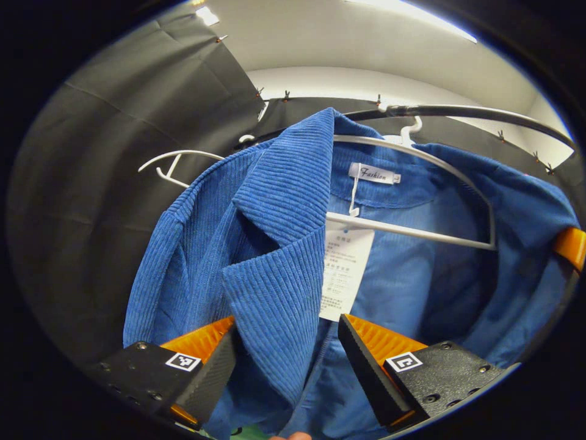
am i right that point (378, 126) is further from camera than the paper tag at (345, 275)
yes
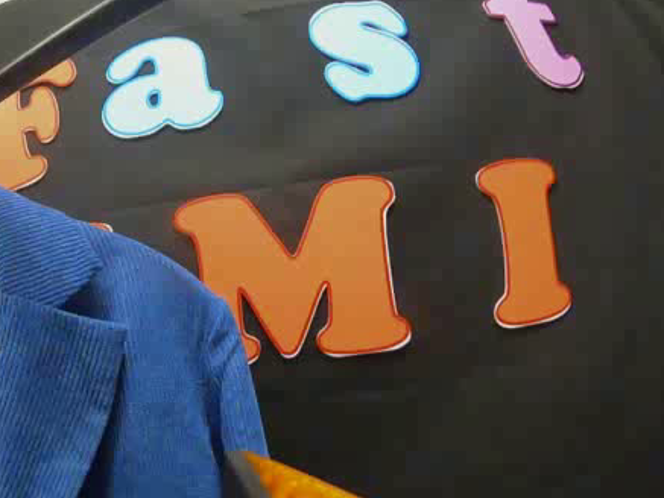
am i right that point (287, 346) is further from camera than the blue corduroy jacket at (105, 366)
yes
